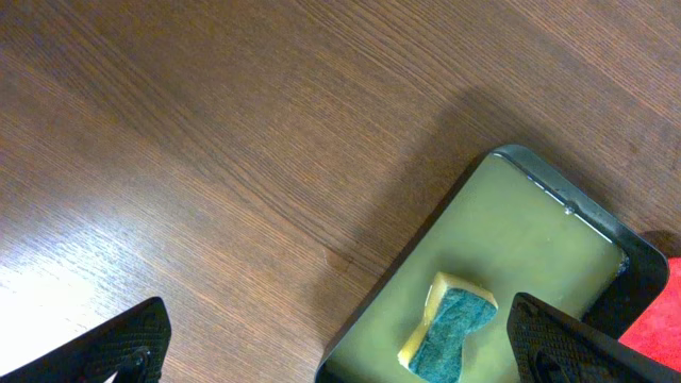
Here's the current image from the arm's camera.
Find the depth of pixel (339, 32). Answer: In camera coordinates, pixel (339, 32) has a depth of 299 millimeters.
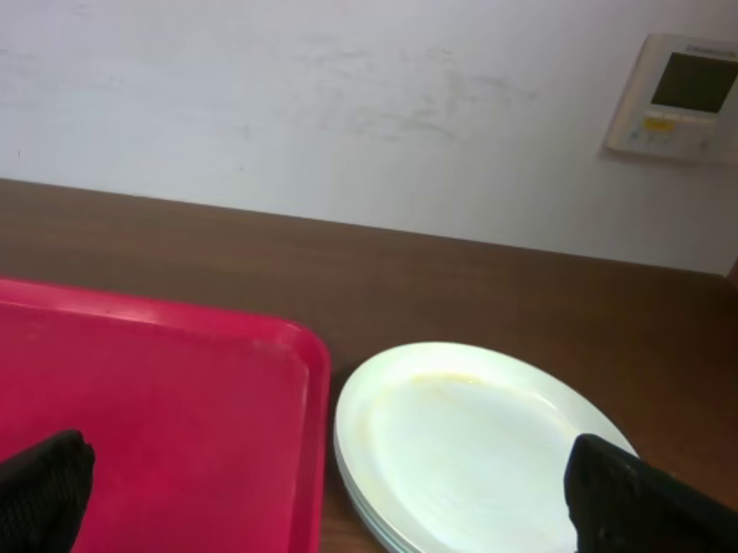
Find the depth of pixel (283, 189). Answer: In camera coordinates, pixel (283, 189) has a depth of 619 millimeters.
